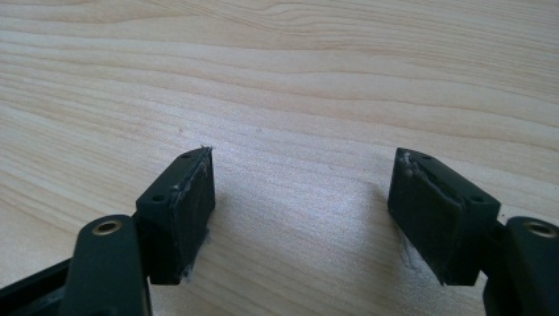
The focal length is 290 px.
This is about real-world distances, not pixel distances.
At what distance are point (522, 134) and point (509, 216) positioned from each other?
0.039 metres

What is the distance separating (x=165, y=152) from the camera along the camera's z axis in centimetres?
11.6

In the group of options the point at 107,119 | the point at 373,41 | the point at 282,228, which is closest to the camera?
the point at 282,228

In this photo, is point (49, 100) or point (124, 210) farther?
point (49, 100)

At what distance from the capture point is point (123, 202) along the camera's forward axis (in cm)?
10.6

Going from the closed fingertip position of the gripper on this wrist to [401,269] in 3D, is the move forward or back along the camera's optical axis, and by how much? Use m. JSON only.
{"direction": "back", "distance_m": 0.018}

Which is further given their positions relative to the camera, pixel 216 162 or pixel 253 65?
pixel 253 65

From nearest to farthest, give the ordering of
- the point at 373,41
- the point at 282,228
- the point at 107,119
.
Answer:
the point at 282,228 < the point at 107,119 < the point at 373,41

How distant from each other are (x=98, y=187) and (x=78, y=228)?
0.016 m

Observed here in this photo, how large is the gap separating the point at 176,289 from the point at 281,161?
0.058 metres

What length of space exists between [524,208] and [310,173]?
0.259 feet

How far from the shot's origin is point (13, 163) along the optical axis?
0.114 metres

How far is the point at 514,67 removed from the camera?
5.40 inches

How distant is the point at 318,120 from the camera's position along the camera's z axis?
0.123 metres

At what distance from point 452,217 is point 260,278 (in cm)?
6.0

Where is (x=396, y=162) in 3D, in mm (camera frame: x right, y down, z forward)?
(37, 2, 89)

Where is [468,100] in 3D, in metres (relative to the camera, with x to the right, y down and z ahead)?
(0.085, -0.026, 0.128)

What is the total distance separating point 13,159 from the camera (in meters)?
0.115

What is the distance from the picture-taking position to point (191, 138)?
0.119 metres

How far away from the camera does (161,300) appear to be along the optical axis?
8.9 centimetres

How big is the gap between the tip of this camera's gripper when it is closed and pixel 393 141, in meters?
0.041

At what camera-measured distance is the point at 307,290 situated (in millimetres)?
92

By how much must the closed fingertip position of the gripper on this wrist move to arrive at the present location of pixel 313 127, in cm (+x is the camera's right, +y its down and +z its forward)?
(0.6, -1.9, 0.9)

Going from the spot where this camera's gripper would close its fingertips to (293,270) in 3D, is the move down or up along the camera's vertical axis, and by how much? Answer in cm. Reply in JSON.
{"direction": "down", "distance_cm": 3.1}

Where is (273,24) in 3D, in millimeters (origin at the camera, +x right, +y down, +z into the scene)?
(-3, -71, 152)
